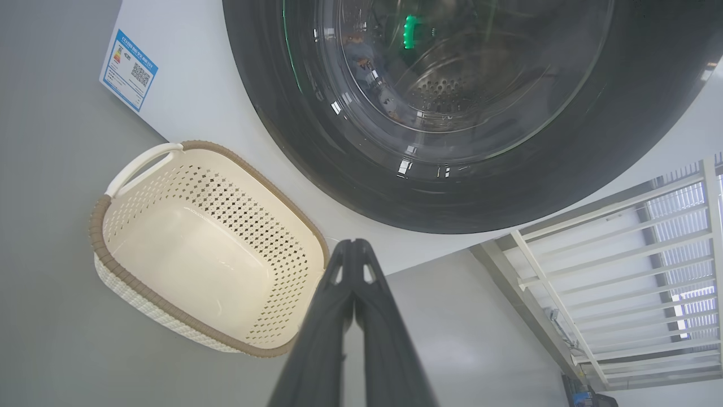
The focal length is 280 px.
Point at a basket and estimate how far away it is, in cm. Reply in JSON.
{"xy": [212, 252], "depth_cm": 43.5}
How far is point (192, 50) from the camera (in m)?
0.337
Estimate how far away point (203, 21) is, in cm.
31.1
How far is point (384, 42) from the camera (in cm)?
31.9
